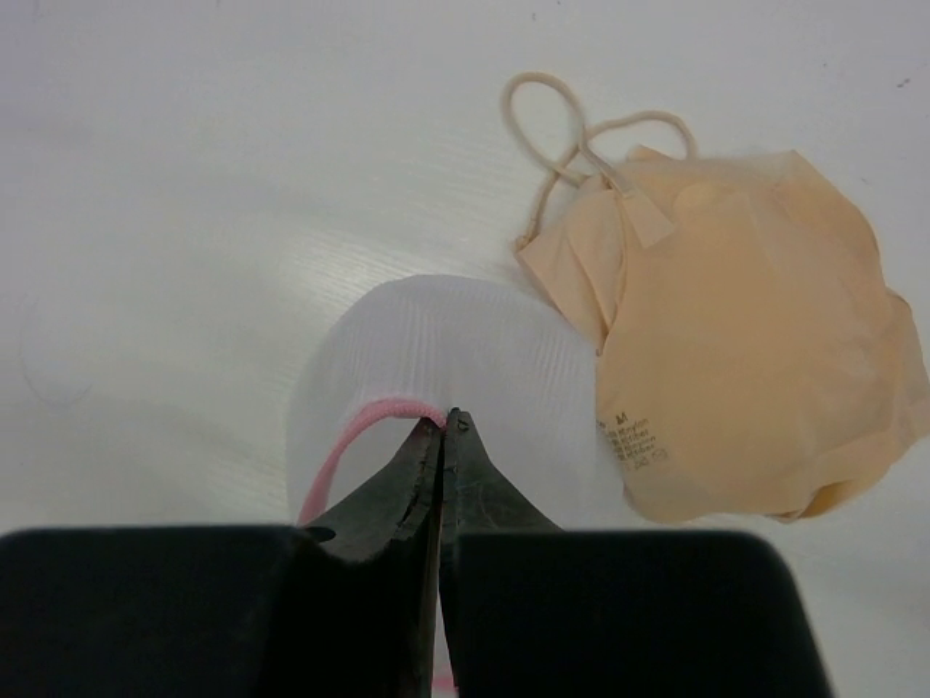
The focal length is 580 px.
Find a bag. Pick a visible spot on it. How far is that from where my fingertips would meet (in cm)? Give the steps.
Where the fingertips would meet: pixel (447, 427), depth ≈ 14.9 cm
Bag: pixel (763, 388), depth ≈ 24.8 cm
Ahead = object depth - fingertip depth = 24.8 - 14.9 = 9.9 cm
Right of the fingertips ≈ 13.4 cm
Down from the fingertips ≈ -0.4 cm
Straight-line distance = sqrt(ahead^2 + right^2 + down^2) = sqrt(9.9^2 + 13.4^2 + (-0.4)^2) = 16.7 cm
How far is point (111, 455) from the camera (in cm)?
31.4
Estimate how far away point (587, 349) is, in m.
0.273
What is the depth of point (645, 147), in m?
0.289
